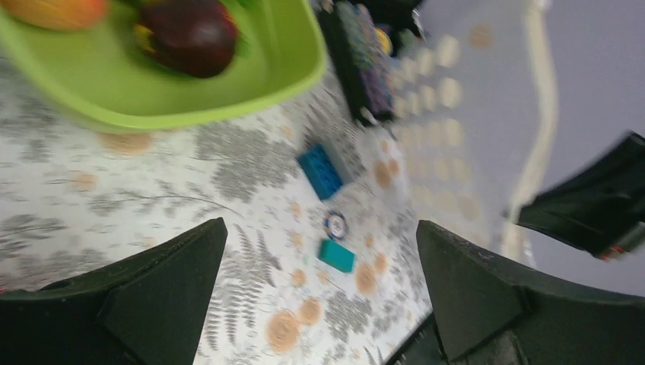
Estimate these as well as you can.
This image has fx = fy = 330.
In the displayed image, does the teal block @ (x=336, y=255) lie down or up relative to the blue block @ (x=323, y=169)?
down

is the teal block @ (x=336, y=255) on the left or right of the robot's hand in this shot?
right

Does a 5 cm forward stroke of the gripper carry the fingertips past the teal block @ (x=336, y=255)? Answer yes or no.
No

